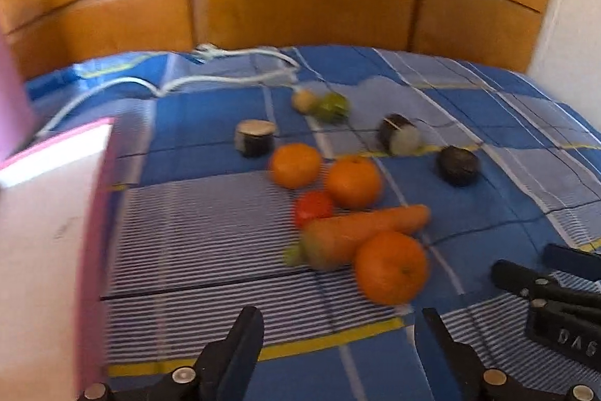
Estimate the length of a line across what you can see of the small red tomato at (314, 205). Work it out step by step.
Actual size ≈ 2.7 cm
Endpoints: (293, 214), (332, 198)
Size in pixels = sqrt((332 - 293)^2 + (214 - 198)^2) = 42 px
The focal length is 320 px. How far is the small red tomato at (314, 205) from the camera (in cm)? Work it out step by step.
Depth = focal length * actual size / size in pixels = 320 * 2.7 / 42 = 20.6 cm
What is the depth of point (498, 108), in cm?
40.1
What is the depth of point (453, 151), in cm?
26.1
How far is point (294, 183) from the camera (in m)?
0.225
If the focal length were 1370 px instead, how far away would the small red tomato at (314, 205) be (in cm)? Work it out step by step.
Depth = focal length * actual size / size in pixels = 1370 * 2.7 / 42 = 88.1 cm
